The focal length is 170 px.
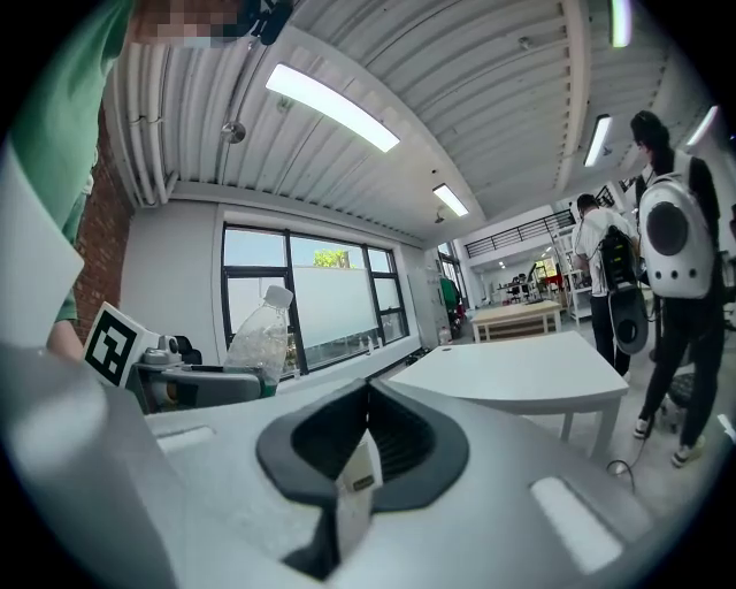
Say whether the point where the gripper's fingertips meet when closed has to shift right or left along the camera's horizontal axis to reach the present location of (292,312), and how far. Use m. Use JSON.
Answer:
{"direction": "left", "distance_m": 1.031}

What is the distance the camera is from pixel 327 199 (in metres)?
2.320

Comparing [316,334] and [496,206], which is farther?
[496,206]

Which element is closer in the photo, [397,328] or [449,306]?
[397,328]

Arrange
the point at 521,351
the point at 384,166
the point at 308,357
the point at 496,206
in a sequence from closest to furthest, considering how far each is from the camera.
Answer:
the point at 521,351 → the point at 384,166 → the point at 308,357 → the point at 496,206

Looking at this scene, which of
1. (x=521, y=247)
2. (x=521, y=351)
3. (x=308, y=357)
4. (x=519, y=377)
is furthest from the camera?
(x=521, y=247)

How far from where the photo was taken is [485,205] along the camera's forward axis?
2.867 m

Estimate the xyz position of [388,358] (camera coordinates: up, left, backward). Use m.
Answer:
(-1.093, -0.316, -2.876)

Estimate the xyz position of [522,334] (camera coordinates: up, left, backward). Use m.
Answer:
(-0.716, -2.784, -2.517)

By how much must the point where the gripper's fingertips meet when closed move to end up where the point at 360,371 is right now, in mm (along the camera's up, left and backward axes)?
(-1071, 129, -2331)

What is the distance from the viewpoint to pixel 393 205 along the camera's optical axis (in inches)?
108.68

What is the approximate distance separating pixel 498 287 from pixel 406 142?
481.3 centimetres

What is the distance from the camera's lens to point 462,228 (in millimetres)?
3668

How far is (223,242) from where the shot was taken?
172.3 centimetres

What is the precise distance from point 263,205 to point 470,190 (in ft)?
9.630

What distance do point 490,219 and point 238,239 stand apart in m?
4.721

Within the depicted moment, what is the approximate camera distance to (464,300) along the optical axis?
4.808 m

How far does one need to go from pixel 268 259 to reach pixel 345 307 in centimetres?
140.9

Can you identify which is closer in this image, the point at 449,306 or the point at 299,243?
the point at 299,243

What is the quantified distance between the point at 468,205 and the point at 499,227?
2.157 metres

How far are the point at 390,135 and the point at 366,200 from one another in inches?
55.30

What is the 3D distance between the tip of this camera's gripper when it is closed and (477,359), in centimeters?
80.5

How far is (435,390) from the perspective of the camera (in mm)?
523

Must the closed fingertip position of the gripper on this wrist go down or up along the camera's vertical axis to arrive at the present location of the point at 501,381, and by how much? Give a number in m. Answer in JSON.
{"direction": "down", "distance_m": 0.225}

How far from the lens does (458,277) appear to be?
4827 mm

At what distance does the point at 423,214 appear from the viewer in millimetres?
3201

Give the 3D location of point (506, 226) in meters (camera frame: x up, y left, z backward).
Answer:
(1.916, -3.803, -3.903)
